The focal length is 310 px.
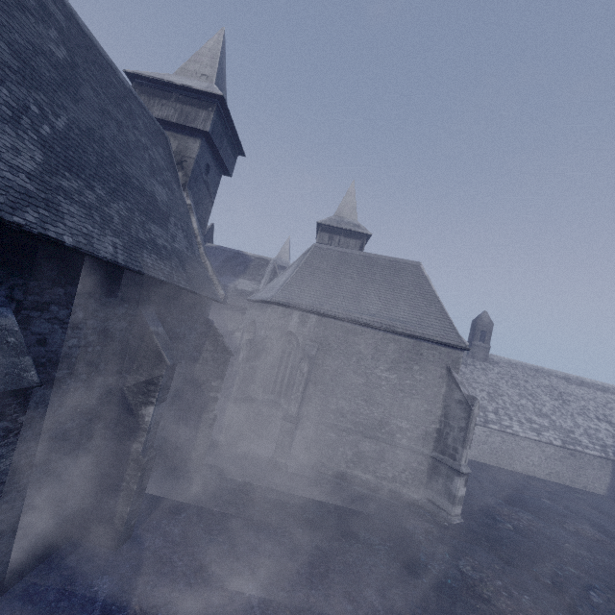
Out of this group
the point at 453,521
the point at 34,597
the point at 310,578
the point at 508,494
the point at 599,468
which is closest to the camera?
the point at 34,597

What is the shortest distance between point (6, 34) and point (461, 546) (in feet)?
63.1

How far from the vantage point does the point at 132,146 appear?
31.0 ft

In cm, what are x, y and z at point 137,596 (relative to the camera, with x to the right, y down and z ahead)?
(-371, 632, 673)

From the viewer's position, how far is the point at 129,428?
8000mm

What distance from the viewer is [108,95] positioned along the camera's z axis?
8836 mm

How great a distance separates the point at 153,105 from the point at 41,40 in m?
7.51

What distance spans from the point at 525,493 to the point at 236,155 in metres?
27.3

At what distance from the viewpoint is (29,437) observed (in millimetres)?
5777

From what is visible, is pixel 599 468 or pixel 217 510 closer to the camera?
pixel 217 510

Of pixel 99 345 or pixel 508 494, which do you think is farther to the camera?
pixel 508 494

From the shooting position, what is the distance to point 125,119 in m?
9.54

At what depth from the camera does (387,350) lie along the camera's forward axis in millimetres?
15273

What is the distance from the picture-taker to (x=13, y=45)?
18.5 ft

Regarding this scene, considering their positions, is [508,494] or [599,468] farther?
[599,468]

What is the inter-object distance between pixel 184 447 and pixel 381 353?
976cm

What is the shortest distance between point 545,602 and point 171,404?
14.2 meters

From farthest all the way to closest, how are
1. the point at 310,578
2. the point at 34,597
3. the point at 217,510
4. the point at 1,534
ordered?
the point at 217,510
the point at 310,578
the point at 34,597
the point at 1,534

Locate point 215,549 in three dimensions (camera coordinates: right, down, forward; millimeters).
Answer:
(-2572, 6773, 8617)

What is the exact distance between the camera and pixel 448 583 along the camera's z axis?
9609 millimetres

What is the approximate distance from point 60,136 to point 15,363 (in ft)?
15.4

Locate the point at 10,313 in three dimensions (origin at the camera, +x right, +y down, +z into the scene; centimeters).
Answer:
(-445, 9, 460)

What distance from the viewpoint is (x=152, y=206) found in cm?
965
